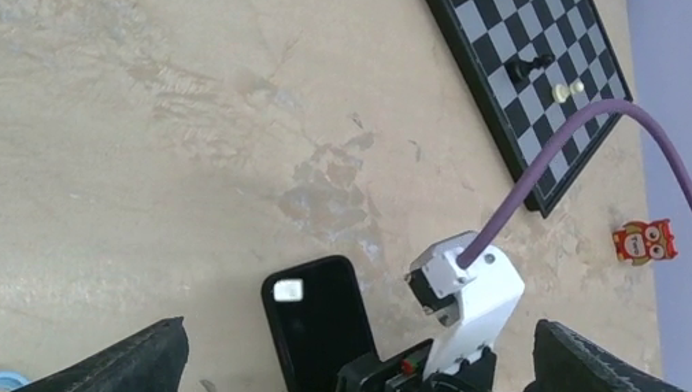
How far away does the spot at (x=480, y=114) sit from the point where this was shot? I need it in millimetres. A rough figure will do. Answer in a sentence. That's 595 millimeters.
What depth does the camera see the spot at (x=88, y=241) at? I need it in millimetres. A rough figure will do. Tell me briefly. 340 millimeters from the camera.
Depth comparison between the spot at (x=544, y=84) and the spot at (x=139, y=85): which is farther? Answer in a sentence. The spot at (x=544, y=84), it's more distant.
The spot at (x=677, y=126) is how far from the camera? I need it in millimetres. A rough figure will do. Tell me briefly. Roughly 824 millimeters from the viewpoint.
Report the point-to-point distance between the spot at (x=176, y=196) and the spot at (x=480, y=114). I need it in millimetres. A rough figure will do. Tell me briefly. 336 millimeters
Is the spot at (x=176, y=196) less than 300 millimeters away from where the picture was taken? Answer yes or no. no
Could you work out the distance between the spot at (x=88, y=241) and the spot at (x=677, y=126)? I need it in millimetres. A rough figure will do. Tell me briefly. Best guess: 801 millimeters.
